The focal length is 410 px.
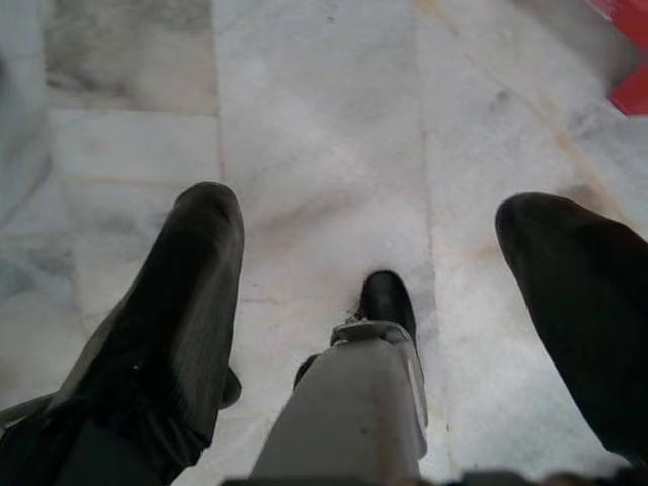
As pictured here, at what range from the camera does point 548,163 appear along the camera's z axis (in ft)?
1.947

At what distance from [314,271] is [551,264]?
1.816ft

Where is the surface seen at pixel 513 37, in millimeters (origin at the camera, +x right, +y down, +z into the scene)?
(276, -297, 595)

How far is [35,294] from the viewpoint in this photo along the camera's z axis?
685mm

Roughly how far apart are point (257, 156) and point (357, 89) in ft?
0.602

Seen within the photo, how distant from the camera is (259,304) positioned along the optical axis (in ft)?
2.098

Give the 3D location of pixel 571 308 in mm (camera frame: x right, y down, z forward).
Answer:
(46, 13, 76)

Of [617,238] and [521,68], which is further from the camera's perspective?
[521,68]

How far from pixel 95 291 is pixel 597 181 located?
0.794 metres

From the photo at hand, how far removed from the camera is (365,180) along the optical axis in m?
0.619

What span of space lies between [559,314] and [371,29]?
62.7 cm

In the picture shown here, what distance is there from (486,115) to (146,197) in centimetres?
54.1

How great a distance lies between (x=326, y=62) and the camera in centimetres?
62.0

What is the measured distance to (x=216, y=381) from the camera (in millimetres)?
80

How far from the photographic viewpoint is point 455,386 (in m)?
0.608

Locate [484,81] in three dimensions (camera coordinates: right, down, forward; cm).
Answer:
(23.4, -23.5, 59.9)

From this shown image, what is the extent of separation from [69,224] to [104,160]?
12.3 centimetres

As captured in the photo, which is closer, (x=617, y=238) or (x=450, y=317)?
(x=617, y=238)

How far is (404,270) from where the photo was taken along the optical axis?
0.616 metres

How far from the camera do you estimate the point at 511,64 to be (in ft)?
1.954
